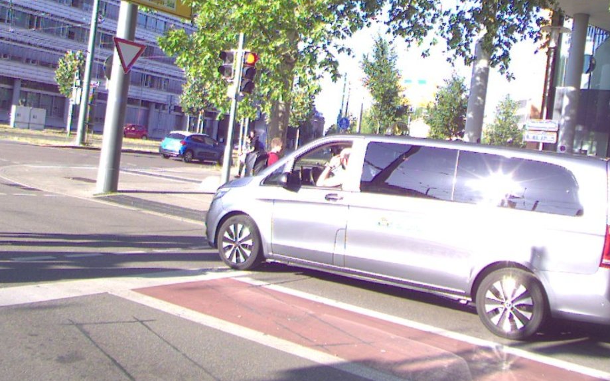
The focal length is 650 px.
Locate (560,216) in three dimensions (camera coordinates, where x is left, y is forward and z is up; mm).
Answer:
(-2450, 6232, -235)

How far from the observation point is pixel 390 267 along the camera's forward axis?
23.4ft

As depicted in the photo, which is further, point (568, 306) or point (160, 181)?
point (160, 181)

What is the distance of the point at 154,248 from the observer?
30.0 ft

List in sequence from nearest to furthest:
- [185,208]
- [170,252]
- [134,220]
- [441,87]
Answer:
[170,252] → [134,220] → [185,208] → [441,87]

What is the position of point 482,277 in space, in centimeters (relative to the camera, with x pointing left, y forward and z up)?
(-184, 684, -87)

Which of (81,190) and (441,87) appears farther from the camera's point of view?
(441,87)

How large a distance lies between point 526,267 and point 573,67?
103 ft

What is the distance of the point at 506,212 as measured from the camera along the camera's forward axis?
6.52m

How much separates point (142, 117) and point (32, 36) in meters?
17.6

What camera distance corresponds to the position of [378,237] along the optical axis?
7.18 m

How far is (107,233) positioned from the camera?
9.98 m

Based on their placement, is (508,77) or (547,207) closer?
(547,207)

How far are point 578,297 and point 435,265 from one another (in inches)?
56.0

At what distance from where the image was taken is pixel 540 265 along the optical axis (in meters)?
6.31

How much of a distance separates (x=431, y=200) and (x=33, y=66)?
6606 centimetres

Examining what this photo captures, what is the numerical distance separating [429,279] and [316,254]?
1412 mm

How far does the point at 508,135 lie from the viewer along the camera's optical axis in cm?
5287

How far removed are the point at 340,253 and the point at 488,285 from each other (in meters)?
1.74

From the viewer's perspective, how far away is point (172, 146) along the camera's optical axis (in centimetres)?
3137

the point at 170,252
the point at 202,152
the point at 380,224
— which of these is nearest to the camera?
the point at 380,224

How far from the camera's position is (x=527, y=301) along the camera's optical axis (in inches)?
251

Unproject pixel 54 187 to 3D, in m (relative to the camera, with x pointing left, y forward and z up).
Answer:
(5.81, 15.38, 0.08)
